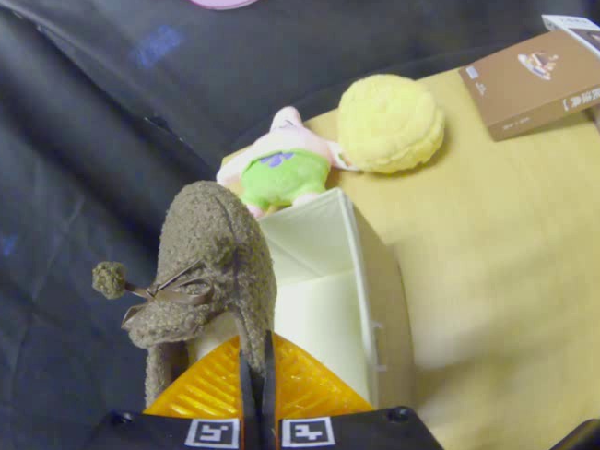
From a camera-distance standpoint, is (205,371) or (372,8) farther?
(372,8)

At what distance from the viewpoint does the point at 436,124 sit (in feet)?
1.153

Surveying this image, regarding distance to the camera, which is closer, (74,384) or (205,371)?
(205,371)

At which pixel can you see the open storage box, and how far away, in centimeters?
(365, 292), 19.4 centimeters

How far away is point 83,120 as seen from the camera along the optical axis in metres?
0.571

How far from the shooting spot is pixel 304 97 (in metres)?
0.679

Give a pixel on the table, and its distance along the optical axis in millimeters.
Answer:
[512, 265], 290 millimeters

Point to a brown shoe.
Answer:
[207,273]

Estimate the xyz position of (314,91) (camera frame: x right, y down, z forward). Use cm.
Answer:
(4.4, -36.6, 66.5)

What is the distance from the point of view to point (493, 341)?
26.2cm

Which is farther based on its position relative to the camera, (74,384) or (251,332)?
(74,384)

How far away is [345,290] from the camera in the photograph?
356 millimetres

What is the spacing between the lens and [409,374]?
0.261 metres

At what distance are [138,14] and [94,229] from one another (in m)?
0.612

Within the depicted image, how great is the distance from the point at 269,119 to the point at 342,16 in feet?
1.182

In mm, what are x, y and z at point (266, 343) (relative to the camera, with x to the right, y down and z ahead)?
(-13, 59, 121)

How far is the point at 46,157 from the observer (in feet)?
1.651

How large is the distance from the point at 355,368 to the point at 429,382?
9.1cm

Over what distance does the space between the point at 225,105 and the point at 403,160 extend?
517mm

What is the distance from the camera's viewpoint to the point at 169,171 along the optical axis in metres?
0.777
